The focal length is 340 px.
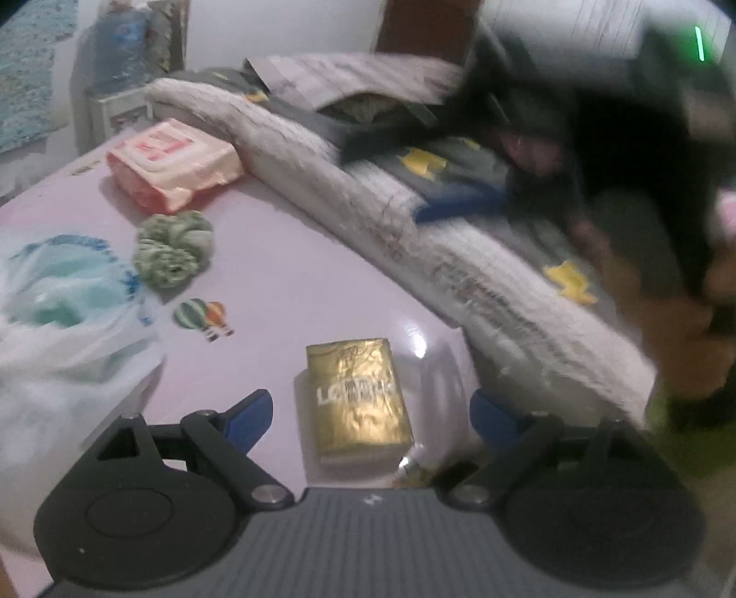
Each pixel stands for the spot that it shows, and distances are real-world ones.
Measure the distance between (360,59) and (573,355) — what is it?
79.3 centimetres

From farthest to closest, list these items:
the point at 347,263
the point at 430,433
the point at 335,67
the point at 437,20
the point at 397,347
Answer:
the point at 437,20
the point at 335,67
the point at 347,263
the point at 397,347
the point at 430,433

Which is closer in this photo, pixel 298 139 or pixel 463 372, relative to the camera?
pixel 463 372

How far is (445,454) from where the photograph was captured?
0.218 metres

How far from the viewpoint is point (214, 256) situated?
288 mm

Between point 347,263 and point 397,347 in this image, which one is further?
point 347,263

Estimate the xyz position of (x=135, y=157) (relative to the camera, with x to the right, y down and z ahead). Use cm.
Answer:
(-27.1, -17.4, 29.6)

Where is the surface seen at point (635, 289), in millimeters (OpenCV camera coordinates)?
(110, -9, 113)

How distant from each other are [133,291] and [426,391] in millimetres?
223

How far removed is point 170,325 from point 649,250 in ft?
0.990

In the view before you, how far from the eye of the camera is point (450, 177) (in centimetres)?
43.4

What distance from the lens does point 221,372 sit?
0.732ft

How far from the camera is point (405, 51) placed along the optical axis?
6.804ft

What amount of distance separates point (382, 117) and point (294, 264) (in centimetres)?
38.0

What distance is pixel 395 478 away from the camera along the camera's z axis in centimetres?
20.1

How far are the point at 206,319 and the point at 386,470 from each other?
174mm

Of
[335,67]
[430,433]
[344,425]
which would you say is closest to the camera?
[344,425]

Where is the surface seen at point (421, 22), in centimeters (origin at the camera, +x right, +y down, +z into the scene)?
(35.9, -210.9, 186.1)

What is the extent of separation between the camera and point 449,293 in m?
0.291

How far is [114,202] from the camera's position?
0.320m

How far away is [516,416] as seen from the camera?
0.101 metres

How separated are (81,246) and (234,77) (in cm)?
53.7

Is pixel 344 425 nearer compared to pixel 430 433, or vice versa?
pixel 344 425
